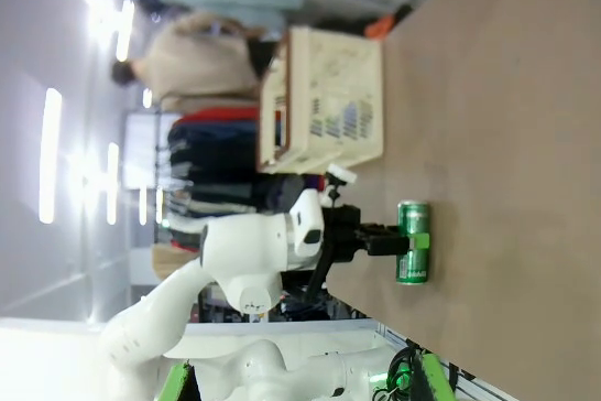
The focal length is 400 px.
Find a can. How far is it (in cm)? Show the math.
Location: (414, 257)
Endpoints: (413, 201), (413, 284)
Size in pixels = 284 − 201 = 83 px
True size ≈ 13.2 cm
Distance from the camera = focal length × true size / size in pixels = 400 × 13.2 / 83 = 63.6 cm
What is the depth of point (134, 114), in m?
3.74
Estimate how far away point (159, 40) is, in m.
1.97
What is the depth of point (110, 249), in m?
3.40
